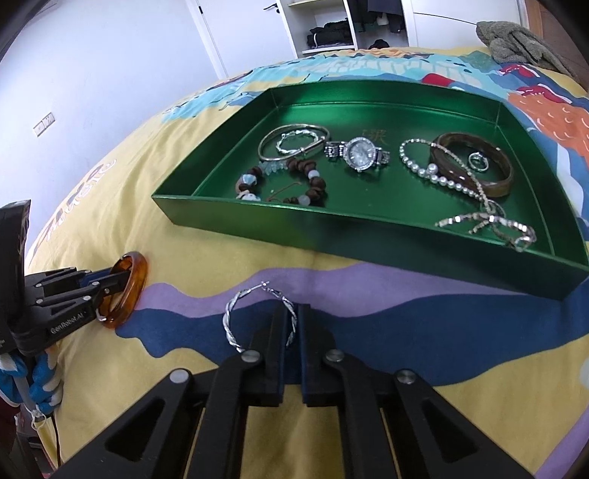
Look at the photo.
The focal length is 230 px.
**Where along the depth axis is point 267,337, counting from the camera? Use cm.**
Maybe 9 centimetres.

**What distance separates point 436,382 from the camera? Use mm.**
Depth: 71 millimetres.

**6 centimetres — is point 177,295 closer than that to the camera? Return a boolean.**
false

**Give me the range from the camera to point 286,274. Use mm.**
I'd say 122 millimetres.

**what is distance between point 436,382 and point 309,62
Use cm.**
It's about 75 centimetres.

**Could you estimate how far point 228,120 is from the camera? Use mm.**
Roughly 219 millimetres.

